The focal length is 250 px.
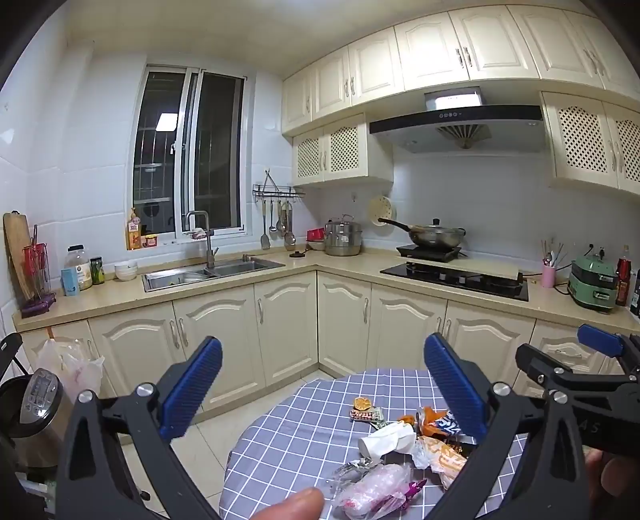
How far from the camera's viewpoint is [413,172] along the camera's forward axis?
1.509m

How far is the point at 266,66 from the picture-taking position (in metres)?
1.487

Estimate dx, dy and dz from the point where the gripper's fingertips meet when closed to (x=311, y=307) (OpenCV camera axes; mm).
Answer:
(-63, 209, 1390)

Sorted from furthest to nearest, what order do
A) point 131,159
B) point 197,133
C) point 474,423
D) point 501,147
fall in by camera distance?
1. point 197,133
2. point 131,159
3. point 501,147
4. point 474,423

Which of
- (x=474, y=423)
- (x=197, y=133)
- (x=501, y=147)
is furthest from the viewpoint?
(x=197, y=133)

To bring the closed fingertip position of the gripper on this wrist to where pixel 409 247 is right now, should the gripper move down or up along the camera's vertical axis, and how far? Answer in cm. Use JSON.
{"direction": "up", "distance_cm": 14.7}

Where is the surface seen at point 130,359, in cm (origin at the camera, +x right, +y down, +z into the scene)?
(-85.5, 41.0, 79.4)

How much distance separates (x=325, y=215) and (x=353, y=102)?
107.9cm

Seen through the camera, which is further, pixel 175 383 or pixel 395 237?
pixel 395 237

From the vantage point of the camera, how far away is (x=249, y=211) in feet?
5.821

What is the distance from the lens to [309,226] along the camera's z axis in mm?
2143

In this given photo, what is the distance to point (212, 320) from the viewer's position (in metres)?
1.077

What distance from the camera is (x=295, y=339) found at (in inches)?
57.61

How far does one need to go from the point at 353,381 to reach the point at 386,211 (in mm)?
1376

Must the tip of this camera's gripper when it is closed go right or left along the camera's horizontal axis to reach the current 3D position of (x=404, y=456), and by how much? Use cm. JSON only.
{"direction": "right", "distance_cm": 14.0}

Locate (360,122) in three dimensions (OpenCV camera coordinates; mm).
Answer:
(246, -933, 1377)

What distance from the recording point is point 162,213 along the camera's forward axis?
1411 millimetres

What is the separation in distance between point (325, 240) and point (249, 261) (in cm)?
56.9

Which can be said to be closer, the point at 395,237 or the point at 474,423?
the point at 474,423

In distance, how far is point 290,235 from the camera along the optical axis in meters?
1.980

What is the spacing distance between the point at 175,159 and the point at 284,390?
1724 mm

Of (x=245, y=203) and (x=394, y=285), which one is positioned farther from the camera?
(x=245, y=203)

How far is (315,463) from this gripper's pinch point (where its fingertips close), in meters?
0.341

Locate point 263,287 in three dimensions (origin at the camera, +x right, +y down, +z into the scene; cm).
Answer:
(-30.4, 10.5, 126.6)

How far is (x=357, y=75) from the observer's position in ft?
3.831

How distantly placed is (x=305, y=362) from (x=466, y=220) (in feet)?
4.519

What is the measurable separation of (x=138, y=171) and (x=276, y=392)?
5.694 feet
